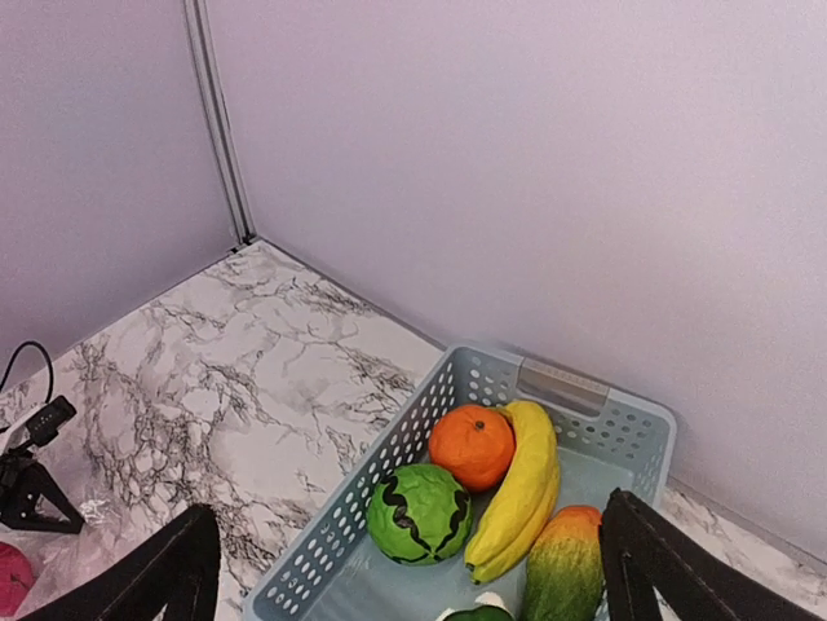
lateral gap to the watermelon ball at (420, 518) ... 1.1 centimetres to the right.
lateral gap to the yellow banana at (535, 468) ... 9.8 centimetres to the right.
lateral gap to the blue basket at (615, 436) ... 18.6 centimetres to the right.
the blue basket at (615, 436) camera depth ... 34.9 centimetres.
